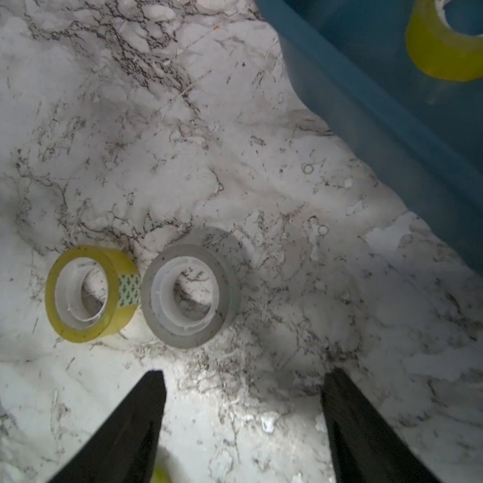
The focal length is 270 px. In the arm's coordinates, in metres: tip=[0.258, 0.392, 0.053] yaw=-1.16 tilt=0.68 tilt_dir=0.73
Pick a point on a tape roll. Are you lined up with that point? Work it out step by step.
Tape roll: at (80, 324)
Going straight down, the gripper lands at: (267, 360)
Gap right in the image ≈ -0.100 m
Gap up in the image ≈ 0.014 m
Image right, in the arm's axes = (cos(yaw), sin(yaw)) = (cos(-1.16), sin(-1.16)) = (0.399, -0.917)
Image up, in the arm's axes = (-sin(yaw), cos(yaw)) = (0.917, 0.399)
Move = gap right × image right + gap up × image up = -0.100 × (0.399, -0.917) + 0.014 × (0.917, 0.399) = (-0.027, 0.097) m
Goal = tip + move = (0.258, 0.392) + (-0.027, 0.097) = (0.231, 0.489) m
Distance to move = √((-0.027)² + 0.097²) = 0.101 m
Lined up (within 0.02 m)? 0.101 ≥ 0.02, so no
